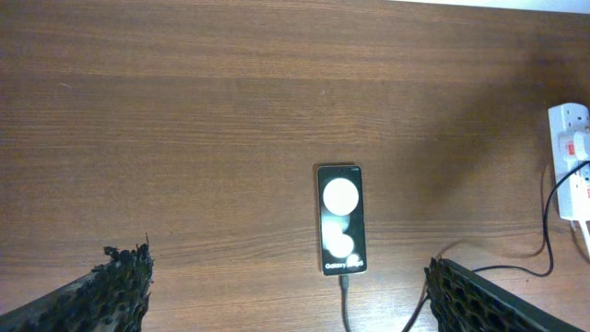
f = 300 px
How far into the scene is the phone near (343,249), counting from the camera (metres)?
About 0.456 m.
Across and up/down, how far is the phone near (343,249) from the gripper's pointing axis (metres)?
Right by 0.073 m / down by 0.242 m.
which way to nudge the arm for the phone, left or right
Right.
